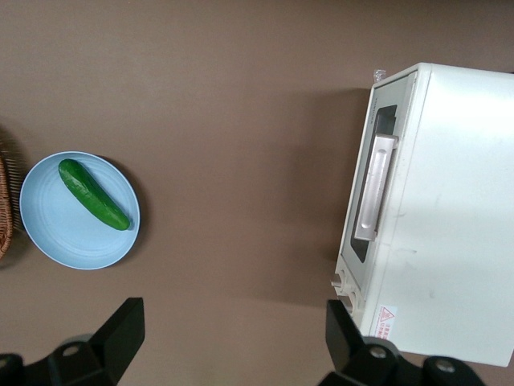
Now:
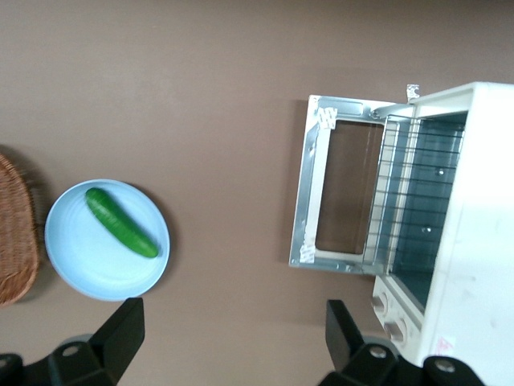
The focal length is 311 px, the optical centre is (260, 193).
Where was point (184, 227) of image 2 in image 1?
[155, 201]
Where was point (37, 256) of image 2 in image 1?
[10, 224]
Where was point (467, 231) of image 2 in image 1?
[409, 205]
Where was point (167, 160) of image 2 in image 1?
[140, 135]
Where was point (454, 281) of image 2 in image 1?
[396, 253]
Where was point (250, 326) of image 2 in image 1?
[218, 299]
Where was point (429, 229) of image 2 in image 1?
hidden
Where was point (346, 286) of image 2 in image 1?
[311, 264]
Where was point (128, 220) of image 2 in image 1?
[99, 192]
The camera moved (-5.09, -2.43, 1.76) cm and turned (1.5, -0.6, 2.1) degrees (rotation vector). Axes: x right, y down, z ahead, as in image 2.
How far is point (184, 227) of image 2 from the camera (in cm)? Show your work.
Match in image 1: (155, 201)
Lens distortion: small
With the camera's turn undone = (155, 201) rotated by (-1.5, 0.6, -2.1) degrees = (159, 213)
Disparity in x = 159 - 184 = -25 px
Pixels from centre = 159 - 260 = -101 px
Depth = (focal length * move right - pixels from centre * move ahead) / disparity = (311 * (-5.09) - (-101) * 1.76) / (-25) = (-1582.99 - (-177.76)) / (-25) = -1405.23 / (-25) = 56.2 cm
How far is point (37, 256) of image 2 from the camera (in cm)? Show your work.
Match in image 1: (10, 224)
Lens distortion: small
With the camera's turn undone = (10, 224) rotated by (-1.5, 0.6, -2.1) degrees = (16, 241)
Disparity in x = 16 - 37 = -21 px
Pixels from centre = 16 - 260 = -244 px
Depth = (focal length * move right - pixels from centre * move ahead) / disparity = (311 * (-5.09) - (-244) * 1.76) / (-21) = (-1582.99 - (-429.44)) / (-21) = -1153.55 / (-21) = 54.9 cm
